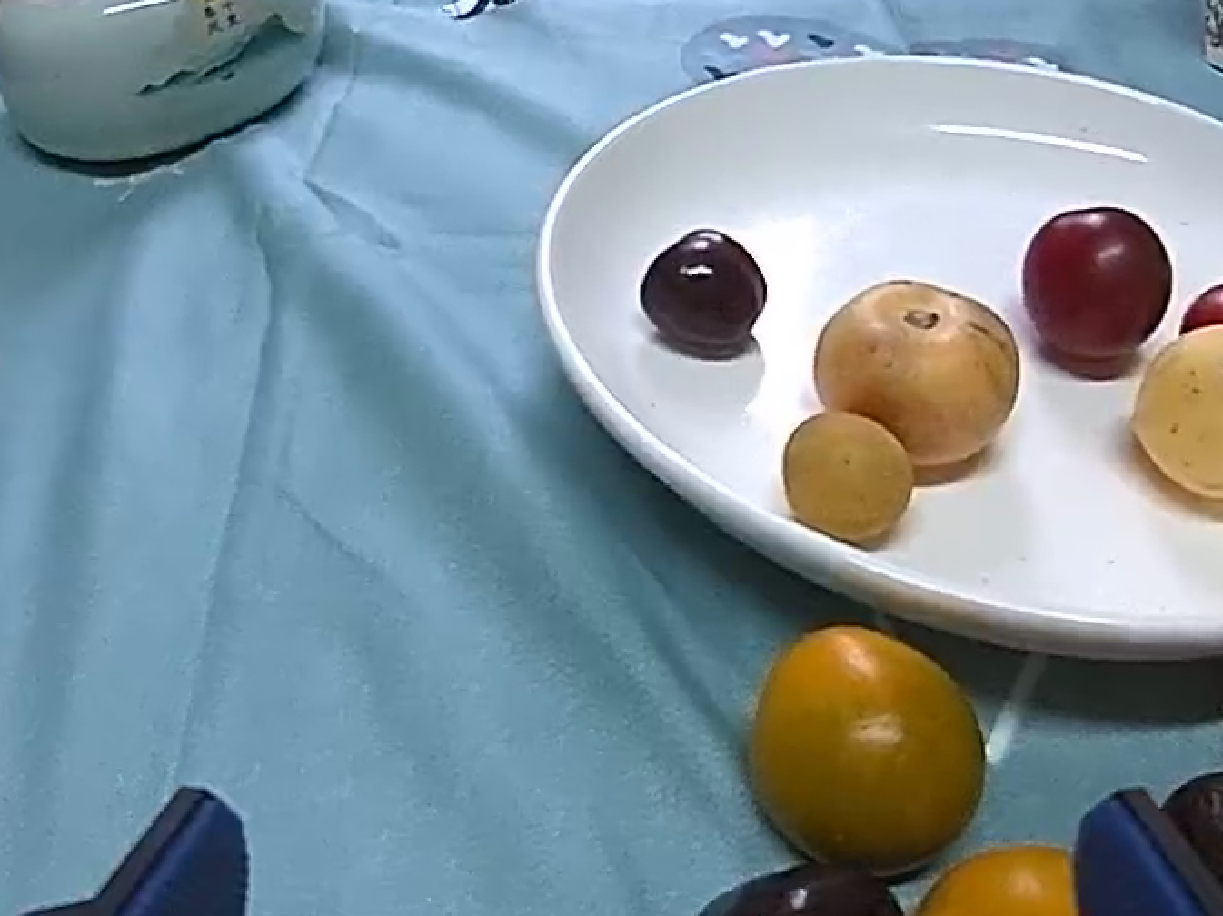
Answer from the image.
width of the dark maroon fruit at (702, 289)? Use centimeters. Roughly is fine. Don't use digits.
Three centimetres
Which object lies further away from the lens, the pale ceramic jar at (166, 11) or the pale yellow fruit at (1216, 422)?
The pale ceramic jar
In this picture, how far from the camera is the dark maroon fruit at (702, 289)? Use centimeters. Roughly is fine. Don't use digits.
Twenty-seven centimetres
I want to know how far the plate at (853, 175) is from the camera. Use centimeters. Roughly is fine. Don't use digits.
Thirty-four centimetres
